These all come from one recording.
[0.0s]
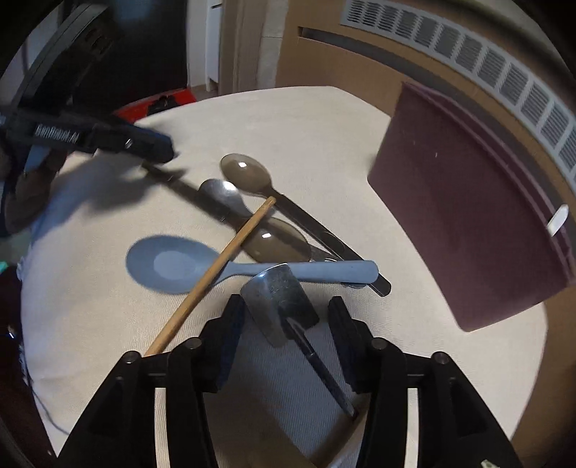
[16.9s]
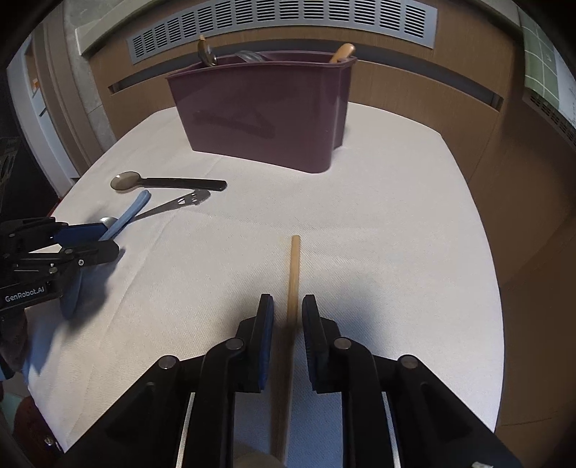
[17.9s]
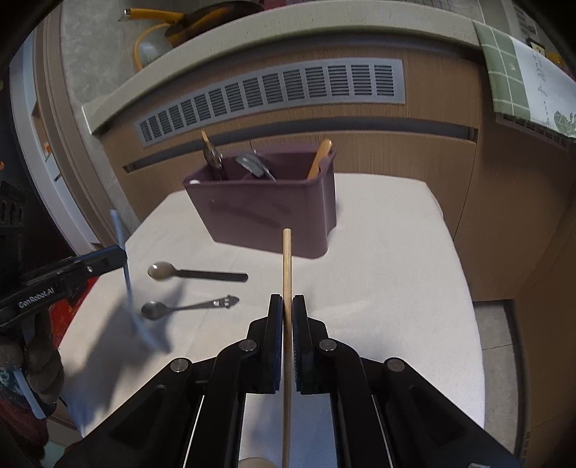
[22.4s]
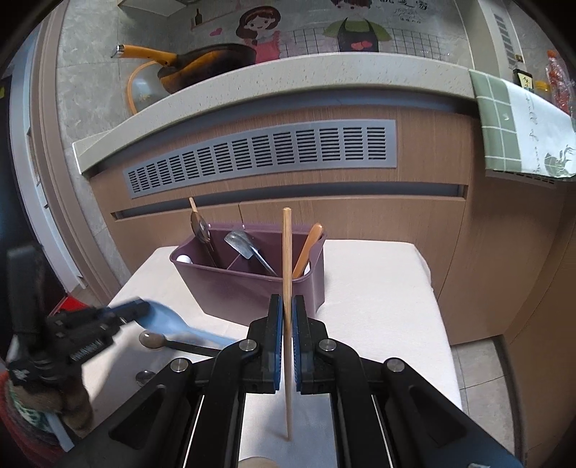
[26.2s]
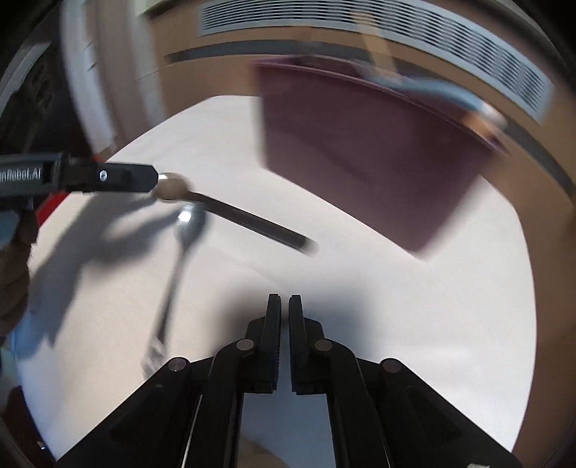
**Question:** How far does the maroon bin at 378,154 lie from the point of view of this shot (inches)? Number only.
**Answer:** 4.8

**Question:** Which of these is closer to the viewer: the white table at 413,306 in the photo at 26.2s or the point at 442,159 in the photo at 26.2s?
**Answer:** point at 442,159 in the photo at 26.2s

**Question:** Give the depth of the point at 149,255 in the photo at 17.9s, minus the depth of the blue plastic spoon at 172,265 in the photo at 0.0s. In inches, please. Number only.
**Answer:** 8.5

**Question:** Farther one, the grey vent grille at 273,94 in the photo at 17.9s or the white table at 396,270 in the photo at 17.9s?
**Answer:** grey vent grille

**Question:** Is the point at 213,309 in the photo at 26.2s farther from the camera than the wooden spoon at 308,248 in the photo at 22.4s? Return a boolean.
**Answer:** False

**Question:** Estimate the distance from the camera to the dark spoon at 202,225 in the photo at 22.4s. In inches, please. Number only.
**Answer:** 11.7

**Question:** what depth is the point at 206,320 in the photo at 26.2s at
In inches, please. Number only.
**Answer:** 4.9

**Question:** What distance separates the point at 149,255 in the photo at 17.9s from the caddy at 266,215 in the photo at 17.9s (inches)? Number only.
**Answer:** 9.8

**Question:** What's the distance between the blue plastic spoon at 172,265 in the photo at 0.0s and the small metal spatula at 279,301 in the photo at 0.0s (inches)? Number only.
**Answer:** 2.7

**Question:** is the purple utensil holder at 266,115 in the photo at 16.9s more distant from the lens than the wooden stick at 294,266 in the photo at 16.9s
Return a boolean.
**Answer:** True

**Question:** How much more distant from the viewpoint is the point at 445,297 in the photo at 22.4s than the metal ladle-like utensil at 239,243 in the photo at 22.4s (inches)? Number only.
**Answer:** 6.6

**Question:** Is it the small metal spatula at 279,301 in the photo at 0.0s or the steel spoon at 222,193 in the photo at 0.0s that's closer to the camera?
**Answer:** small metal spatula

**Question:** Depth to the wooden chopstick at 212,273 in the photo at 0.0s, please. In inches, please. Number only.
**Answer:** 4.8

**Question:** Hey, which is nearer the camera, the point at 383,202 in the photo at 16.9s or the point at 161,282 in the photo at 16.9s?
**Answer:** point at 161,282 in the photo at 16.9s

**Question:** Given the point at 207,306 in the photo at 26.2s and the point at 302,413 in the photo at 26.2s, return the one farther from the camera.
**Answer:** point at 207,306 in the photo at 26.2s

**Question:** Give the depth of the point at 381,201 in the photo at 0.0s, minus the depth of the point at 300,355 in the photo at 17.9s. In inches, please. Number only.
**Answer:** 4.6

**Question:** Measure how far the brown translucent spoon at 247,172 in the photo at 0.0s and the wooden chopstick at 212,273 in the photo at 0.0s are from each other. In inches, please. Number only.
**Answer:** 3.6

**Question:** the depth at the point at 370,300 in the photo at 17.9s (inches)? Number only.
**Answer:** 8.1

